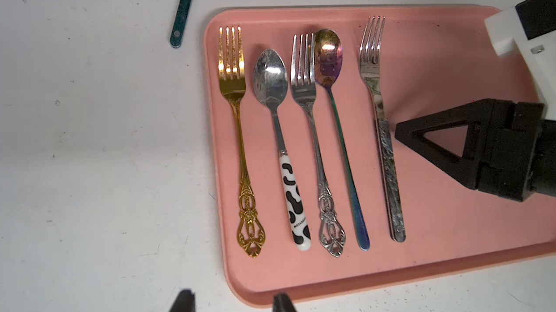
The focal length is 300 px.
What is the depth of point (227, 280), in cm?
25.8
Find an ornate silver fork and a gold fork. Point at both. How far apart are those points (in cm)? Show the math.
Ornate silver fork: at (334, 238), depth ≈ 28.4 cm
Gold fork: at (231, 55), depth ≈ 29.9 cm
Offset across the image ≈ 19.5 cm
Depth offset = 29.9 − 28.4 = 1.5 cm
Distance = √(offset across the image² + depth offset²) = √(19.5² + 1.5²) = 19.6 cm
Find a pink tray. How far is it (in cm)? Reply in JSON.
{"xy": [468, 229], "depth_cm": 30.6}
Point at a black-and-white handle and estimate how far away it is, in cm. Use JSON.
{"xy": [301, 236], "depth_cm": 27.0}
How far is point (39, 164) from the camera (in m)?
0.264
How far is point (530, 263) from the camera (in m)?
0.310
